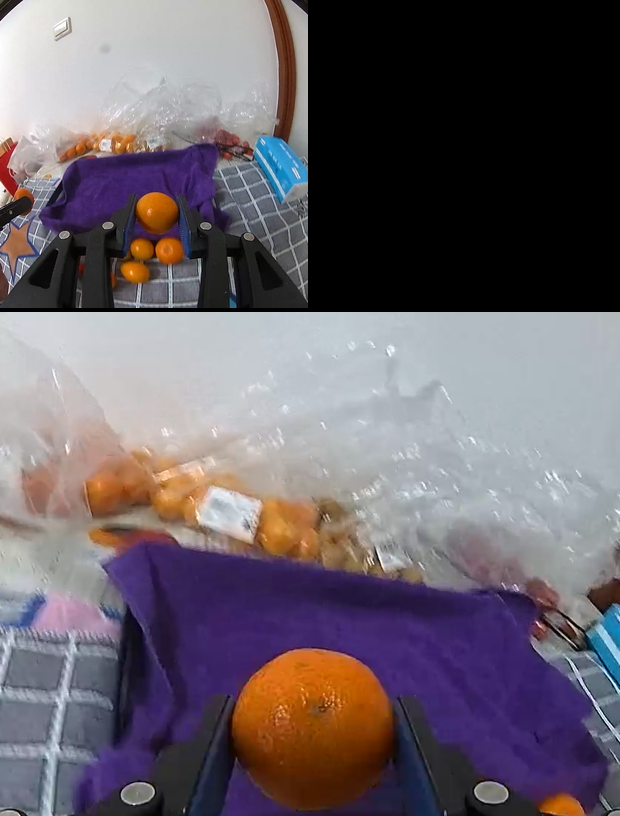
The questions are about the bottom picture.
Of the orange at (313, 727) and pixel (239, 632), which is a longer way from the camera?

Pixel (239, 632).

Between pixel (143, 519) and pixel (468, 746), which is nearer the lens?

Pixel (468, 746).

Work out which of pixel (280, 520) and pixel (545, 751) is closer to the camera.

Pixel (545, 751).

